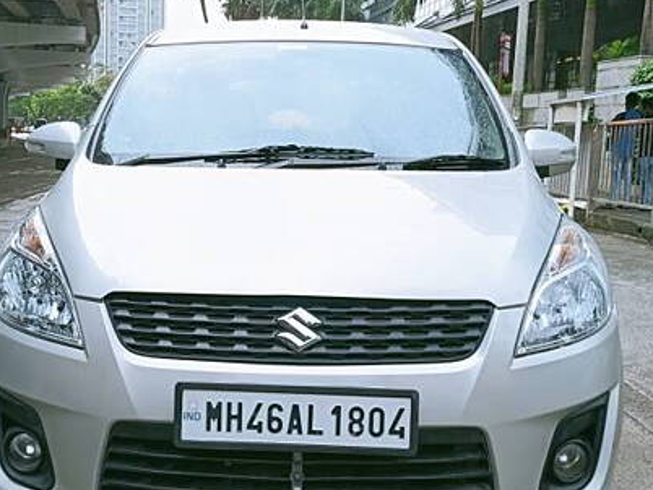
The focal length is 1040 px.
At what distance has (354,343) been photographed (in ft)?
8.16

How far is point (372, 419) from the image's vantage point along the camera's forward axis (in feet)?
7.92

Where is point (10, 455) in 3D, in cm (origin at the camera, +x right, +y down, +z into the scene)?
(-80, 54, 261)

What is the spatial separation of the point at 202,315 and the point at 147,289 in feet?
0.50

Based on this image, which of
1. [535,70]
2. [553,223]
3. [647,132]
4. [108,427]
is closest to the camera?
[108,427]

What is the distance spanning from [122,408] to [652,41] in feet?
71.2

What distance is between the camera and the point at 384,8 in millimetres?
67057

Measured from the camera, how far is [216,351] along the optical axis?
2454mm

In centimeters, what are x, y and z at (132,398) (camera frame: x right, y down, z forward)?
(-45, 36, 240)

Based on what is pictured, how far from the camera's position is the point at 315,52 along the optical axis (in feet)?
13.3

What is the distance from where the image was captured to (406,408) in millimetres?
2416

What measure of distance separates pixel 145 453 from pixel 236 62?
1.96 metres

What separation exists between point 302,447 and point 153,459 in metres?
0.36

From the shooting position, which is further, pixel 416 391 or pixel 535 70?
pixel 535 70

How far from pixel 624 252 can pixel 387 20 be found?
56.5 m

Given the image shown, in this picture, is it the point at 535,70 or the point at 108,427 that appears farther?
the point at 535,70

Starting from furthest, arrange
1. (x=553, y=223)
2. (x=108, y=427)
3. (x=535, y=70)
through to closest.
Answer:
(x=535, y=70) > (x=553, y=223) > (x=108, y=427)

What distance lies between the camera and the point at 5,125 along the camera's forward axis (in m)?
74.4

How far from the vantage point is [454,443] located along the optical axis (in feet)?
8.07

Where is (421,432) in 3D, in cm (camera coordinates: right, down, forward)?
(22, 44, 243)

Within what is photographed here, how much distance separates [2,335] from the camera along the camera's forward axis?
104 inches

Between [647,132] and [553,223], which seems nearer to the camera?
[553,223]

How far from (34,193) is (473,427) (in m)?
18.1
